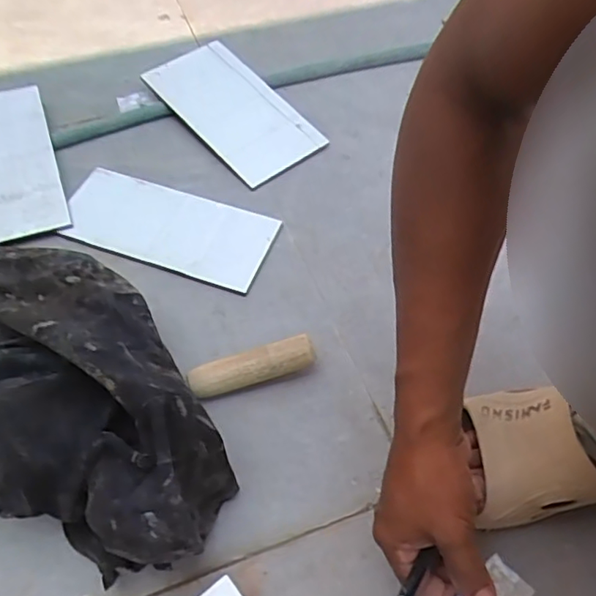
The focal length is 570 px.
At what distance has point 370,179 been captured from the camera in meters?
0.72

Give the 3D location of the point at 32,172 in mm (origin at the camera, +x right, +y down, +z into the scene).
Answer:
(-311, -147, 669)

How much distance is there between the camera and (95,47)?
2.826ft

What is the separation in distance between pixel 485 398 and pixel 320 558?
0.20 metres

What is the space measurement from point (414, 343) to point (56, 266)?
37.6 centimetres

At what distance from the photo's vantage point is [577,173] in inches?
22.25

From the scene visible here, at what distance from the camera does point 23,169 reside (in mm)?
670

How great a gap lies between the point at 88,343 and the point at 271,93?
0.46 metres

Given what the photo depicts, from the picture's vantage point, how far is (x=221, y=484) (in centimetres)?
46.5

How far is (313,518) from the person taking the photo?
0.49 m

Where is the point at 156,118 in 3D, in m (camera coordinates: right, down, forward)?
(-0.187, -0.236, 0.755)

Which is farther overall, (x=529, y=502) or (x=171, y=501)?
(x=529, y=502)

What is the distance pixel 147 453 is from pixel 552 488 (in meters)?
0.31

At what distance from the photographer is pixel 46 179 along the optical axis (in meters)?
0.67

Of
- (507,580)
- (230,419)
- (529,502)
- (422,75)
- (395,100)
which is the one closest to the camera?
(422,75)

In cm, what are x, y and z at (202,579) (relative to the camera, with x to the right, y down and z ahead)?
(-7.7, 22.7, 46.1)

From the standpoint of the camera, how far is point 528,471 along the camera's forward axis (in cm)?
45.5

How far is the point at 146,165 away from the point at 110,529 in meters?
0.45

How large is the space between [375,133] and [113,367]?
495mm

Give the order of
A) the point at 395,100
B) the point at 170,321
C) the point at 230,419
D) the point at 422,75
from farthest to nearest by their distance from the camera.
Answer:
1. the point at 395,100
2. the point at 170,321
3. the point at 230,419
4. the point at 422,75

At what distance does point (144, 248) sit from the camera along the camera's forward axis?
641mm

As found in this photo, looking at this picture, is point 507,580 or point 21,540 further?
point 21,540

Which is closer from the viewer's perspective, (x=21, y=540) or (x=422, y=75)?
(x=422, y=75)
